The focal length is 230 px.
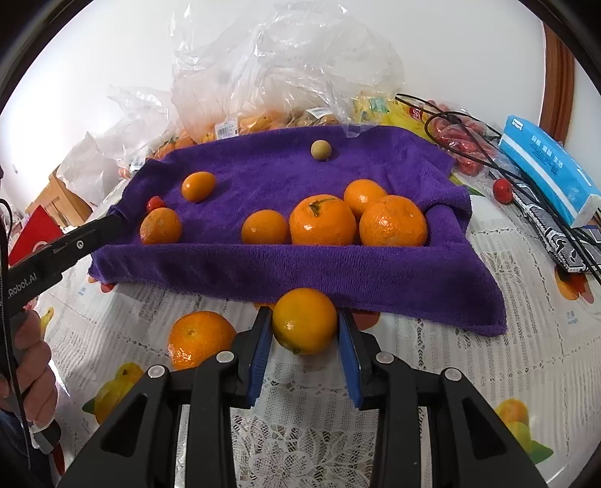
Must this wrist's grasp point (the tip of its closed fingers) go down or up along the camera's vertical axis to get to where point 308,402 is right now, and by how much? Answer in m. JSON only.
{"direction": "down", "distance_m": 0.040}

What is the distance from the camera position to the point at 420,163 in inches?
6.62

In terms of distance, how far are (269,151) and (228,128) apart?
5.00 inches

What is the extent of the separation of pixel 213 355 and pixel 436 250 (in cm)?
11.3

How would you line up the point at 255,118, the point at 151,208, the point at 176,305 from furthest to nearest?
the point at 255,118, the point at 151,208, the point at 176,305

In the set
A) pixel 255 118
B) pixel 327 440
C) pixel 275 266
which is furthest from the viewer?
pixel 255 118

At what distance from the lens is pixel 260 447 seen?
8.6 centimetres

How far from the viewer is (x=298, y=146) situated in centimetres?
26.8

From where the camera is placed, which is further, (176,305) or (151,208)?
(151,208)

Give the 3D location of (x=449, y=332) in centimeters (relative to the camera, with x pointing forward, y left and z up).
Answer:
(11.2, -8.5, -4.6)

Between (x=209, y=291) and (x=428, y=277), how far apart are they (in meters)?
0.14

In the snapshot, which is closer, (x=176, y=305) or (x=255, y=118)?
(x=176, y=305)

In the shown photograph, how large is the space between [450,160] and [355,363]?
0.24 meters

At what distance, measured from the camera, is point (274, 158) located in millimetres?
276

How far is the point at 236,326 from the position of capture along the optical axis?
0.451 ft

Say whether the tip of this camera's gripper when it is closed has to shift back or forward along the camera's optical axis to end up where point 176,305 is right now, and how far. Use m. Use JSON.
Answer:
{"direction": "forward", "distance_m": 0.024}

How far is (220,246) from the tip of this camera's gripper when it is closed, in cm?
6.7

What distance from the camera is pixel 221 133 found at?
342mm

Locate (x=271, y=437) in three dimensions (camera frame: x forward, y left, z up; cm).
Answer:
(9.0, 1.7, -9.3)

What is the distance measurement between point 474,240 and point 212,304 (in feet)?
0.69

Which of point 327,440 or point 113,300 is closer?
point 327,440

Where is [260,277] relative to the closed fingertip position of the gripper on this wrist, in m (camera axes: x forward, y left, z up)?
(0.004, 0.028, 0.024)

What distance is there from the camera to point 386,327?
123 millimetres

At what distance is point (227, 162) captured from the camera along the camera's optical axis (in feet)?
0.94

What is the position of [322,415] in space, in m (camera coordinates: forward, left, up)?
(0.097, -0.009, -0.081)

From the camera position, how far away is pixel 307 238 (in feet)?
0.44

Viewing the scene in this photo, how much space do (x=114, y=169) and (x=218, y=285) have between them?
58.8cm
